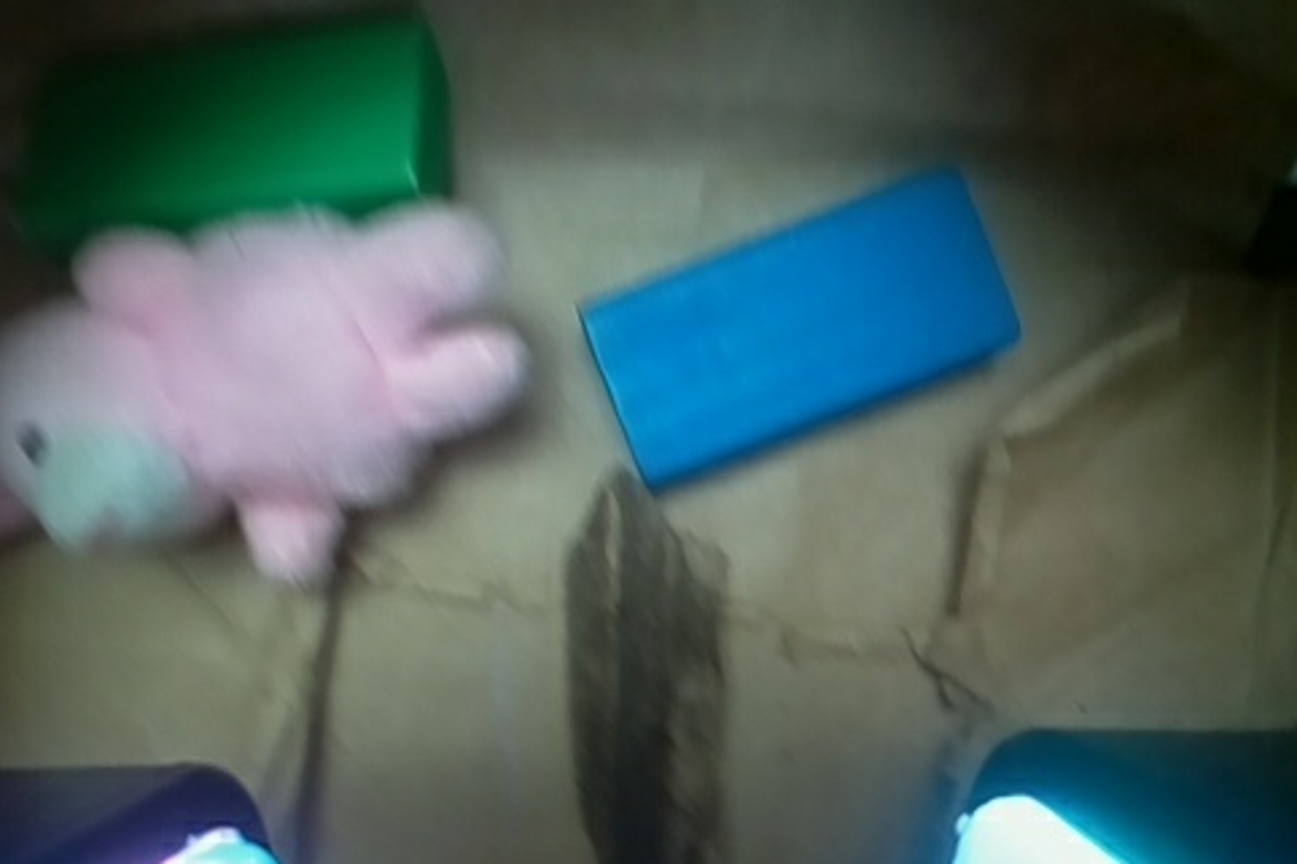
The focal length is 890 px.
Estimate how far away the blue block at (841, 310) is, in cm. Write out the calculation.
Real size ≈ 6.1 cm
Opposite edges: (614, 400), (992, 252)
Size in the image = √((992 − 614)² + (400 − 252)²) = 406 px
Distance = focal length × real size ÷ size in the image = 890 × 6.1 ÷ 406 = 13.4 cm
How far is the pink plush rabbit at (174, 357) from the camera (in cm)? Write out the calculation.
Real size ≈ 4.1 cm
Opposite edges: (166, 236), (186, 534)
Size in the image = √((186 − 166)² + (534 − 236)²) = 299 px
Distance = focal length × real size ÷ size in the image = 890 × 4.1 ÷ 299 = 12.2 cm
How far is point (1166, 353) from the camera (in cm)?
13.6
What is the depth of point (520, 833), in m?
0.147
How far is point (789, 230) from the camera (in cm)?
13.2
